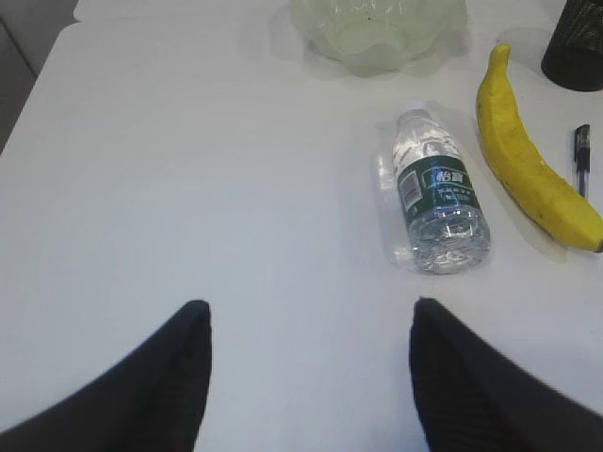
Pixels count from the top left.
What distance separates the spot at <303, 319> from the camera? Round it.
approximately 0.36 meters
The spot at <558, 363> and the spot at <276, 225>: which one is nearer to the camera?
the spot at <558, 363>
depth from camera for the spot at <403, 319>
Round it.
approximately 0.36 meters
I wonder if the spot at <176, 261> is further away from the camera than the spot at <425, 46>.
no
